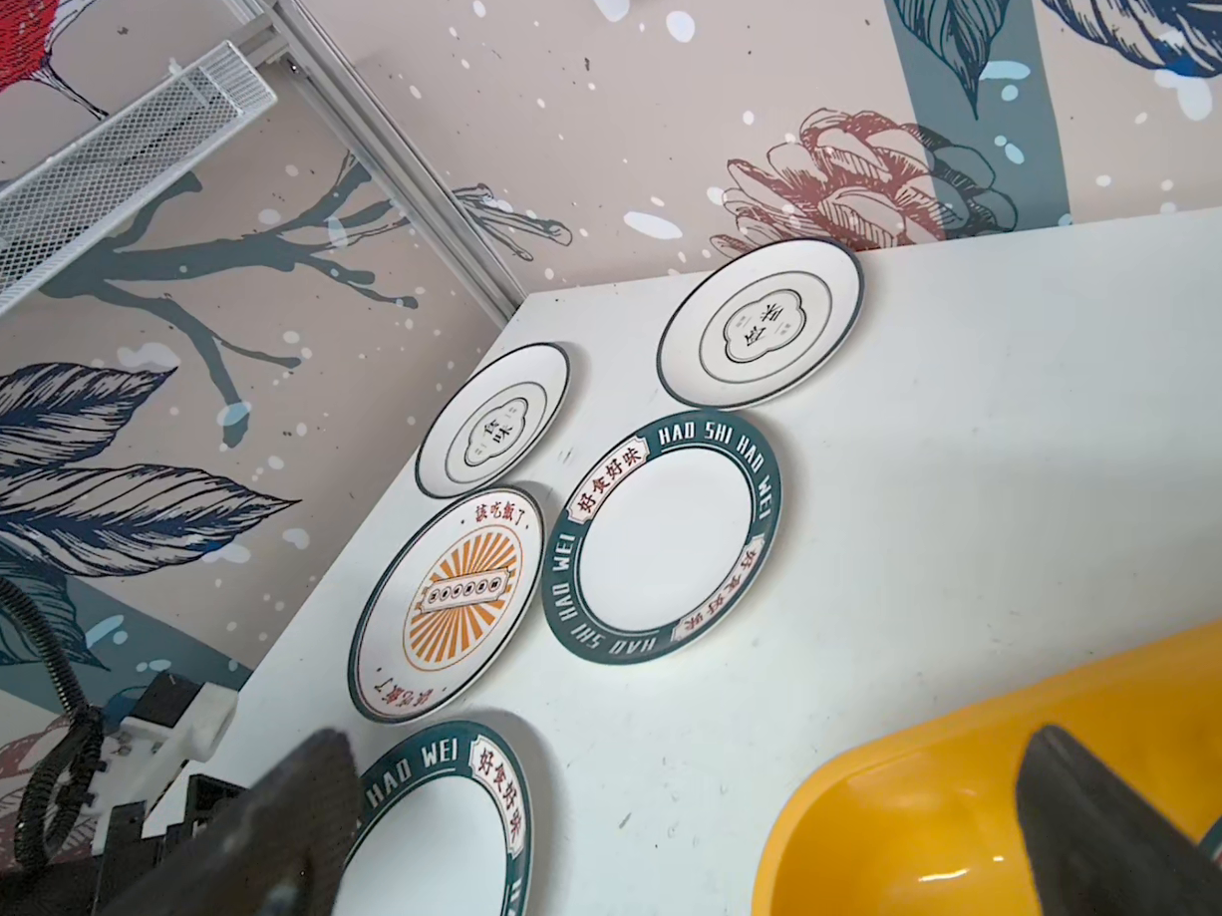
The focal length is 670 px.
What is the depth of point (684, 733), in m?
0.36
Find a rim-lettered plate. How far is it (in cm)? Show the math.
Location: (668, 524)
Endpoints: (575, 653), (748, 422)
Apparent span = sqrt((748 - 575)^2 + (653 - 422)^2) = 289 px
Actual span: about 18.0 cm
Distance from the camera = focal length * actual span / apparent span = 670 * 18.0 / 289 = 41.7 cm
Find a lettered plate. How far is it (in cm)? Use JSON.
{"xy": [429, 906], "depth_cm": 36.7}
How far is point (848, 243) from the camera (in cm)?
58.4
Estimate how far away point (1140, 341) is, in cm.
37.9
